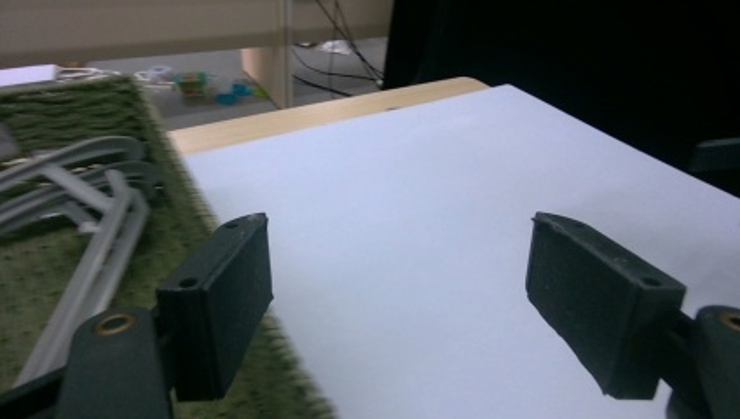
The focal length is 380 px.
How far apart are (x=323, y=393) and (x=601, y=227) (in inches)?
14.01

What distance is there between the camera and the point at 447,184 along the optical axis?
0.454 meters

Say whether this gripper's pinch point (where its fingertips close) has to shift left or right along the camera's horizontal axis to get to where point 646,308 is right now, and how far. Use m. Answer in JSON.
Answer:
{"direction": "right", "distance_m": 0.040}

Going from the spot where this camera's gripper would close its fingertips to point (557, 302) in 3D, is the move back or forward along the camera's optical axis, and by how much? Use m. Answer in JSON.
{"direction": "back", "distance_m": 0.023}

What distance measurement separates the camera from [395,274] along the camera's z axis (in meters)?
0.336

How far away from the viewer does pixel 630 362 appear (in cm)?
7.0

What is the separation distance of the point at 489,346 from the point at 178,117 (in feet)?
6.251

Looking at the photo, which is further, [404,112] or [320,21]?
[320,21]

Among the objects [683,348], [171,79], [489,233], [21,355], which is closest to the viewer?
[683,348]

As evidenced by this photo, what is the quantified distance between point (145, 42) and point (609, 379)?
179.1cm

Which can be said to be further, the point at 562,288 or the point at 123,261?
the point at 123,261

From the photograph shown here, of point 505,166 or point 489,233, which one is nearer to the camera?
point 489,233

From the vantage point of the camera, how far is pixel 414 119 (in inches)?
22.52

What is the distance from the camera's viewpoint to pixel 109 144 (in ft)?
1.000

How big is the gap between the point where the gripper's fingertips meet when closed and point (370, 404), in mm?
182

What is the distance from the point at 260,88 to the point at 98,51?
2.695 feet

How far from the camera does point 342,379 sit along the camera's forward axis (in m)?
0.258

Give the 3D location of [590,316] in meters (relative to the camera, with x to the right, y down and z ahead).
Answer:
(0.046, 0.022, 0.079)

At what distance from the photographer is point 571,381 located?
0.279m

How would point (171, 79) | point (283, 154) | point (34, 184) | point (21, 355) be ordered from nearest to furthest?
point (21, 355) → point (34, 184) → point (283, 154) → point (171, 79)

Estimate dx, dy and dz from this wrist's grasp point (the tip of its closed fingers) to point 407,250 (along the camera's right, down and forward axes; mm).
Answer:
(26, 31, 247)

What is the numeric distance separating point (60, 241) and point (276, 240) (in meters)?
0.179

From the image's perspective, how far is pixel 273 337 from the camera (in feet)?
0.512

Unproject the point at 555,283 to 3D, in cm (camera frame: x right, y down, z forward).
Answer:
(4.5, 1.8, 9.1)

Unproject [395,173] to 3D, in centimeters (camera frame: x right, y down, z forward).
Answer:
(3.0, -4.3, 45.6)

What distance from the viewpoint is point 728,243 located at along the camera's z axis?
0.433 meters

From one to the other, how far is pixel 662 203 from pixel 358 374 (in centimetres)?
45.5
